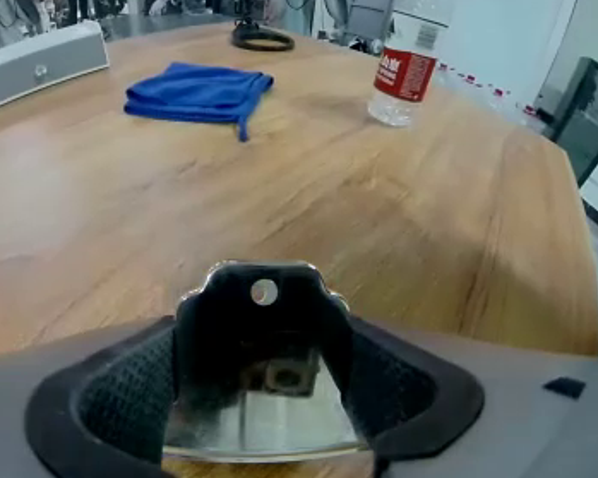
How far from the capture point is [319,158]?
0.234 m

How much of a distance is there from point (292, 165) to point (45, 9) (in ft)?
15.058

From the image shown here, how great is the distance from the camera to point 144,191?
0.578 ft

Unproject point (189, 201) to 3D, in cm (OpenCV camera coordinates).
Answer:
(-8.1, -2.7, 17.8)

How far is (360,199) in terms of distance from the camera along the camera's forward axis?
207mm

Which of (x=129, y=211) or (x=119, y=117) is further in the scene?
(x=119, y=117)

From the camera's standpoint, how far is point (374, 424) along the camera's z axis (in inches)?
2.96

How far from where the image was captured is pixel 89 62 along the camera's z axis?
290 mm

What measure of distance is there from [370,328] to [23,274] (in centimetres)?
20.3

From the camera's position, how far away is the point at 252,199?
189mm

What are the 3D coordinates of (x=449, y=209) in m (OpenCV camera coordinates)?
(0.133, -0.022, 0.216)

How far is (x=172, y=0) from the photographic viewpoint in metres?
3.053

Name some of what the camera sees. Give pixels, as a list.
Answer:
- shiny metal plate (257,362)

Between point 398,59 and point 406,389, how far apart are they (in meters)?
0.301

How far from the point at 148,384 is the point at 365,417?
0.225 feet

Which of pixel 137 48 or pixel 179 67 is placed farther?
pixel 137 48

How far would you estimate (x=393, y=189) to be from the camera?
221 millimetres
